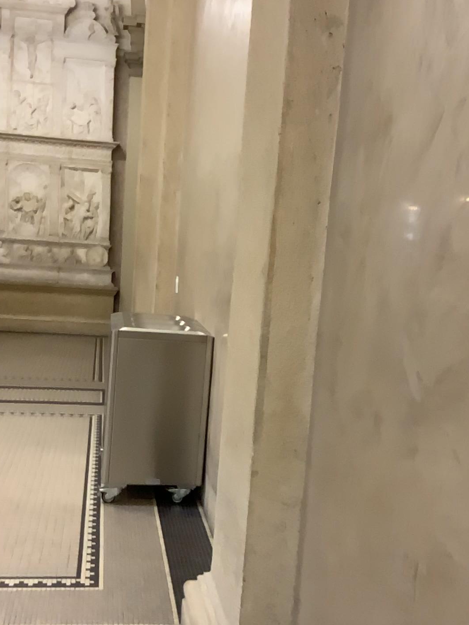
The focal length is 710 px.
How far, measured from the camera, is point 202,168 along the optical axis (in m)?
4.33

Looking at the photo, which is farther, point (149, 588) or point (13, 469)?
point (13, 469)

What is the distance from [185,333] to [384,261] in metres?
2.35

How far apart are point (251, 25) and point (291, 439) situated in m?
1.33

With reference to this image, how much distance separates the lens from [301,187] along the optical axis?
2.06 meters

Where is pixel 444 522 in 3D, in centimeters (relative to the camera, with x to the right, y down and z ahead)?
(38, 38, 130)

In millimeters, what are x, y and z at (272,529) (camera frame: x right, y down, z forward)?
(114, 659, 2152)

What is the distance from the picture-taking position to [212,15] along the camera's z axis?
4.39 metres

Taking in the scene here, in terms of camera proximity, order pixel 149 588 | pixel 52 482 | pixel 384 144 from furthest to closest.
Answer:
pixel 52 482, pixel 149 588, pixel 384 144

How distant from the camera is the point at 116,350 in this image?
3.89 m

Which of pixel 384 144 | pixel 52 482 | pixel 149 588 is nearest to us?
pixel 384 144

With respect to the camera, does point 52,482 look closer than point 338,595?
No

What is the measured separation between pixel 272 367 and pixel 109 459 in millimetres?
2143

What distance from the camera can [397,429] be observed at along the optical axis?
1531 millimetres

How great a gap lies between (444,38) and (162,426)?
301 cm

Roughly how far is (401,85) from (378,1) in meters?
0.31

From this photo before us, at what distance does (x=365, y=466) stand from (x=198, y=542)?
206cm

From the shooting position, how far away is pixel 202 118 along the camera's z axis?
4.44 m

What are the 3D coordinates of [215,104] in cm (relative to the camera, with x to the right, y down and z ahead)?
(-11, -118, 410)

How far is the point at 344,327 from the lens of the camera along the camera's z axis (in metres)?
1.91

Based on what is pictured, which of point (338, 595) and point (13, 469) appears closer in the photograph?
point (338, 595)

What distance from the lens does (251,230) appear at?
7.21ft

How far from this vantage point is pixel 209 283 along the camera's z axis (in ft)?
12.9
